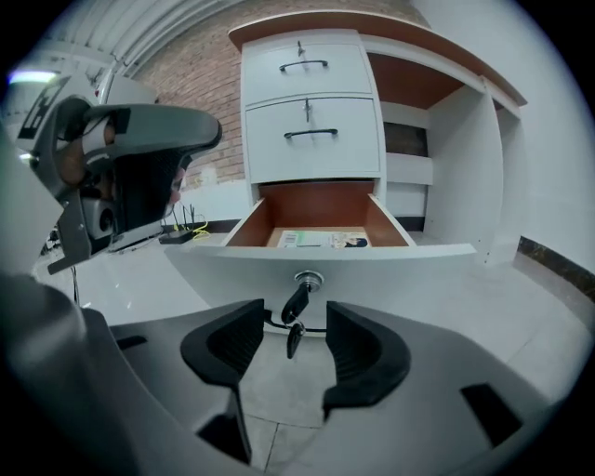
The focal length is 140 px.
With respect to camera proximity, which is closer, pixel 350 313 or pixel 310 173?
pixel 350 313

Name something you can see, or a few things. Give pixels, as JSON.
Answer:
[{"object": "black-headed key", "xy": [296, 302]}]

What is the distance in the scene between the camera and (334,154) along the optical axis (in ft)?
0.90

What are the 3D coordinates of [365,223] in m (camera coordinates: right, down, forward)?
(0.187, -0.028, 0.345)

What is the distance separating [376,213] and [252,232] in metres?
0.27

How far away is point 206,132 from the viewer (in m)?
0.08

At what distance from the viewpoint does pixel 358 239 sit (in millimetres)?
311

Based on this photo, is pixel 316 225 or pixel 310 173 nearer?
pixel 310 173

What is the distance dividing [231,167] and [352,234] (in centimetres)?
89.2

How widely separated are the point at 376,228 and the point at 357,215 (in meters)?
0.09

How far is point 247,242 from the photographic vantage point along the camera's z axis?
270mm

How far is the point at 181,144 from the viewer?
7.2 cm

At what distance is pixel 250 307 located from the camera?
0.276 ft

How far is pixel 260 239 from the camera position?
329mm

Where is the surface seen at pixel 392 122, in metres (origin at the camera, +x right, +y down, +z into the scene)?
(0.503, -0.575, 0.515)

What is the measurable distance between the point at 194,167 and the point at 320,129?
108.0 centimetres

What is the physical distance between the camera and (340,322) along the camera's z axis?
0.07 meters

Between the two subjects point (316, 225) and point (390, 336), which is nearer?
point (390, 336)
